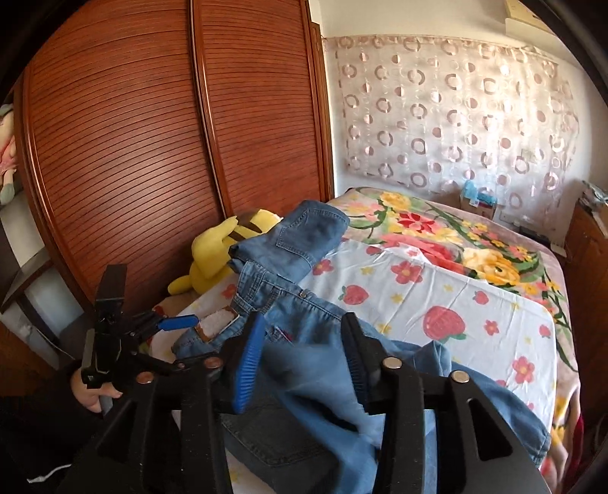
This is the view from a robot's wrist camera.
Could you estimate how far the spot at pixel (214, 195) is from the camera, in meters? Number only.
0.862
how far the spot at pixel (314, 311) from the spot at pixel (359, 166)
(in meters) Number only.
1.993
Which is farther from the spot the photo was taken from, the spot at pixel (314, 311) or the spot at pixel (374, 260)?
spot at pixel (374, 260)
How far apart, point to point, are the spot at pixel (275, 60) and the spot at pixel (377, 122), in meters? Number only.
1.181
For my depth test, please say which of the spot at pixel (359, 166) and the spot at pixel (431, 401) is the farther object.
spot at pixel (359, 166)
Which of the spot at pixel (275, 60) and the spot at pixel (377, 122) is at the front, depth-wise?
spot at pixel (275, 60)
